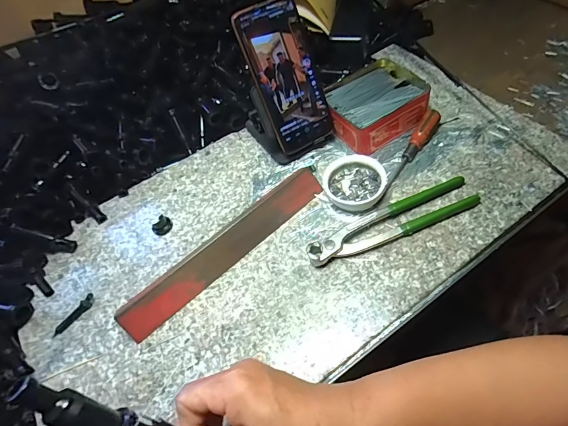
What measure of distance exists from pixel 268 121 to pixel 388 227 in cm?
19.4

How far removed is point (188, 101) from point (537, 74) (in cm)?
54.5

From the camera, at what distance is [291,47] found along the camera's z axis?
0.443m

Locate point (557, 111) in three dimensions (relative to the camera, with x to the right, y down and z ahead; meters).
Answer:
(0.394, -0.146, 0.504)

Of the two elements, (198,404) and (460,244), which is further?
(460,244)

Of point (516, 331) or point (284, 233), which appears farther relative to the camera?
point (516, 331)

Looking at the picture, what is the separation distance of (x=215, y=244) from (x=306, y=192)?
124 millimetres

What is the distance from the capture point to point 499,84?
1.823 feet

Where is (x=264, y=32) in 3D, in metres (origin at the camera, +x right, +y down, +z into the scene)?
(-0.020, -0.203, 0.427)

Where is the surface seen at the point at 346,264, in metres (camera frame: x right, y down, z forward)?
(0.068, 0.056, 0.399)

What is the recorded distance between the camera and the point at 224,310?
39.8 cm

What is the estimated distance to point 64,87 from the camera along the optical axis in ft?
1.761

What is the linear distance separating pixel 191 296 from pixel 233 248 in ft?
0.220

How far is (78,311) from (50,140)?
0.230m

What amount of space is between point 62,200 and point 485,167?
0.536 m

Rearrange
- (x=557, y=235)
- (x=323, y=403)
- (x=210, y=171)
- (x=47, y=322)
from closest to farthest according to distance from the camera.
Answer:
(x=323, y=403) < (x=47, y=322) < (x=210, y=171) < (x=557, y=235)

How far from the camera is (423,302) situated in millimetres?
364

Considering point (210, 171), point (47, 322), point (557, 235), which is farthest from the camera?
point (557, 235)

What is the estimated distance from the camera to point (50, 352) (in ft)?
1.358

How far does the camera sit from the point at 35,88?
53.1 cm

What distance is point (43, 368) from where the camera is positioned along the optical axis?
403 mm

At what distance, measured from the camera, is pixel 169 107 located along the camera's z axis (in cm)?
54.4
